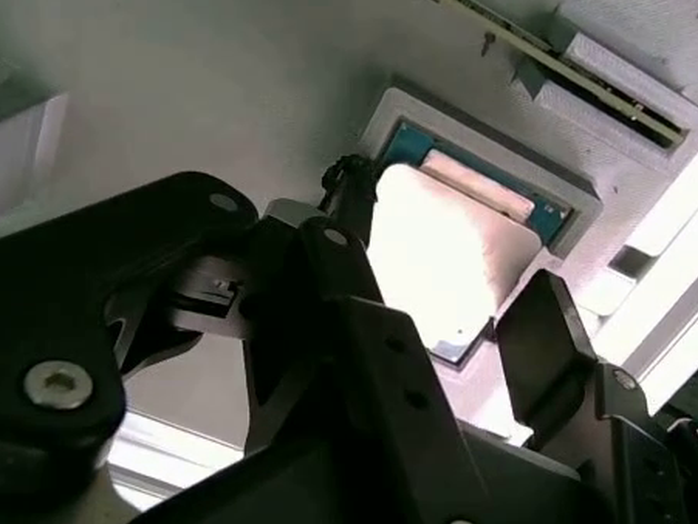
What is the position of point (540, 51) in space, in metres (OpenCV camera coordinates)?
(0.036, -0.040, 0.114)

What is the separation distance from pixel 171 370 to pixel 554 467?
0.137 m

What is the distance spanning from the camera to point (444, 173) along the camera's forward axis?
0.140m

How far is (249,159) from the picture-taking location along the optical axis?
15.9cm

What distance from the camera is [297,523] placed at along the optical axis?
0.219ft

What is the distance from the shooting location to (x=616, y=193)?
150mm

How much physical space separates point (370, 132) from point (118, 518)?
3.78 inches

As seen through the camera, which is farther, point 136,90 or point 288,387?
point 136,90

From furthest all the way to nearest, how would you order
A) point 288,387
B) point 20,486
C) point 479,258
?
point 479,258
point 288,387
point 20,486

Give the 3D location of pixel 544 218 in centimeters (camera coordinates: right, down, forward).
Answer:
(4.7, -1.0, 14.3)

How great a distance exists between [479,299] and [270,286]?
6.4cm

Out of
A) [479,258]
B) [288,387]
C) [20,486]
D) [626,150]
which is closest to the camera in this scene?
[20,486]

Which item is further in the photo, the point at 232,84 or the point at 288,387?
the point at 232,84

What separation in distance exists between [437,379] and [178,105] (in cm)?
10.2

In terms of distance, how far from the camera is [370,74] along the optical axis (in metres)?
0.145

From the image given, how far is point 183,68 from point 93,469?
0.107 m

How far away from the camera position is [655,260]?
0.546ft

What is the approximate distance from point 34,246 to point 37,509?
0.035m

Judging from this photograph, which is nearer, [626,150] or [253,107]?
[626,150]

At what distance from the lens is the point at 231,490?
0.068 meters

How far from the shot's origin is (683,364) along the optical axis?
181mm

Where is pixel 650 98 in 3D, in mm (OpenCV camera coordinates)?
(59, -32, 115)

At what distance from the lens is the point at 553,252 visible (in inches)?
5.81
